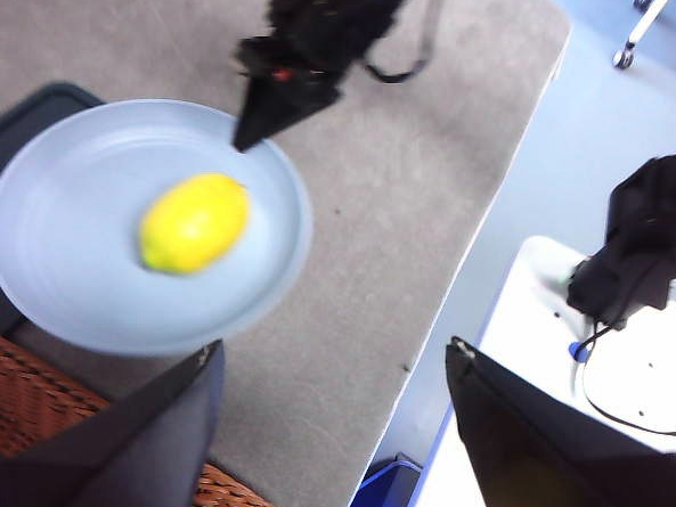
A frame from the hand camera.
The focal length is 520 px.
Estimate the camera's range to the plate @ 67,239. [m]
Answer:
Approx. 0.374 metres
Between the lemon @ 194,221 and the spot at pixel 124,489, how far is it in m?
Answer:
Approx. 0.299 metres
the lemon @ 194,221 further than 0.89 metres from cam
True or false?
Answer:
False
Looking at this photo, what's the depth of the spot at pixel 406,348 in m?
Answer:
Approx. 0.442 metres
Check if the spot at pixel 626,62 is closer to camera than the spot at pixel 57,247. True or false?
Answer:
False
Is the spot at pixel 68,141 more remote from the camera than the spot at pixel 124,489? True or false?
Answer:
True
From the camera, how far is the spot at pixel 320,504 in m?
Answer:
Approx. 0.369 metres
distance from camera to the spot at pixel 270,309 in m?
Answer:
Approx. 0.432 metres
